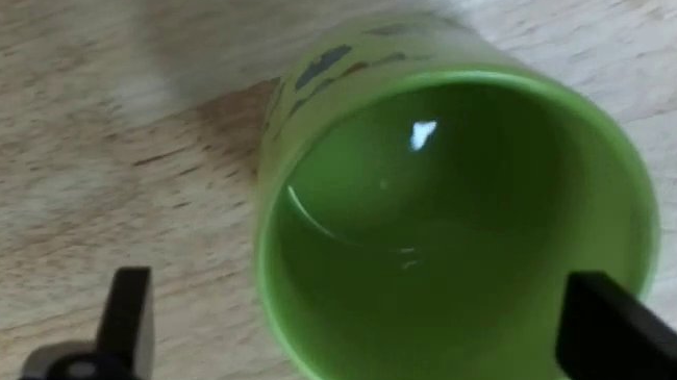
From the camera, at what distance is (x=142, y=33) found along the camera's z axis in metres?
0.240

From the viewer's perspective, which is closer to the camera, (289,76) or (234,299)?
(289,76)

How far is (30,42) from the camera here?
238 millimetres

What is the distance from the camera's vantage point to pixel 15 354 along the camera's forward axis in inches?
10.89

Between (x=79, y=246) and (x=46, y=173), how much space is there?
0.029m

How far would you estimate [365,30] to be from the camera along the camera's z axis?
226 mm

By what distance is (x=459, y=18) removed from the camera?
0.249 metres

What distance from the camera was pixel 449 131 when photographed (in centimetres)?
25.2

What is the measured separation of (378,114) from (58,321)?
140mm

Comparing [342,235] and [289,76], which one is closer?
[289,76]

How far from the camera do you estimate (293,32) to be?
0.245 meters

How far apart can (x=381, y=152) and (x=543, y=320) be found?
0.259ft

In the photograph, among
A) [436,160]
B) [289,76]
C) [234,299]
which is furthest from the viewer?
[234,299]

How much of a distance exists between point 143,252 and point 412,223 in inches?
3.72

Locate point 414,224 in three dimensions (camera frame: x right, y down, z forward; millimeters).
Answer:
(24, 11, 259)

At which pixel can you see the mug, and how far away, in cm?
(443, 245), 25.1 cm

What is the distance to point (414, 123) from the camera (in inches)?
9.94

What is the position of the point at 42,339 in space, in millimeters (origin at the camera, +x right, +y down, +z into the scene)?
(-112, 57, 275)
